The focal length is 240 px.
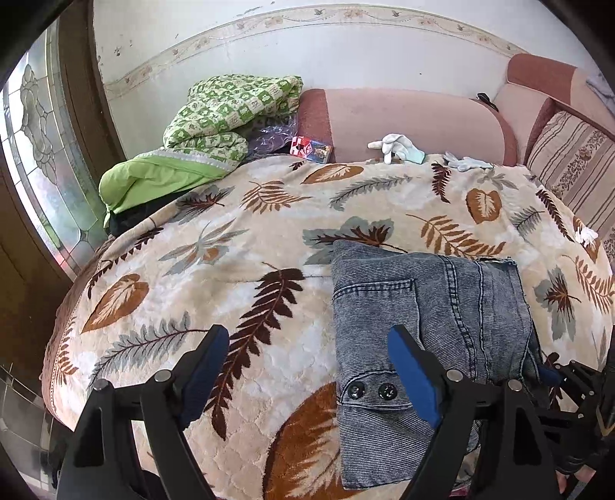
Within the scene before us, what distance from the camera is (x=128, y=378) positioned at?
0.209 meters

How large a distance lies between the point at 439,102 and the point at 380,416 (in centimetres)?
84.3

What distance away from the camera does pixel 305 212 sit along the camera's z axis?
0.426 meters

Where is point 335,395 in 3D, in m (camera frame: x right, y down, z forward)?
(0.027, 0.121, 0.194)

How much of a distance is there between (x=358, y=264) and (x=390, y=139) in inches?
19.94

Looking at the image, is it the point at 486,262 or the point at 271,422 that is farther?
the point at 486,262

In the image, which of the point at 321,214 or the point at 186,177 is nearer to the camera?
the point at 321,214

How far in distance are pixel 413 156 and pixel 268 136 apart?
1.431 ft

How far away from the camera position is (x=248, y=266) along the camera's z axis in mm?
330

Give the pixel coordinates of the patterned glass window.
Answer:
(42, 162)

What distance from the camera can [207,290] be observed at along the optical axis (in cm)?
29.5

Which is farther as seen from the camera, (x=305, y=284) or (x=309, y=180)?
(x=309, y=180)

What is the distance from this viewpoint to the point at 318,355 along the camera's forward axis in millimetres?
228

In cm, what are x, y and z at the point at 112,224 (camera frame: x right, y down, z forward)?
(-51.2, -10.6, 45.9)

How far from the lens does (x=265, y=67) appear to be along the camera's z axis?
0.662 metres

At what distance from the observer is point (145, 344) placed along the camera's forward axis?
0.804 ft

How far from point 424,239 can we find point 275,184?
13.58 inches

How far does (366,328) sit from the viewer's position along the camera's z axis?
0.197 metres
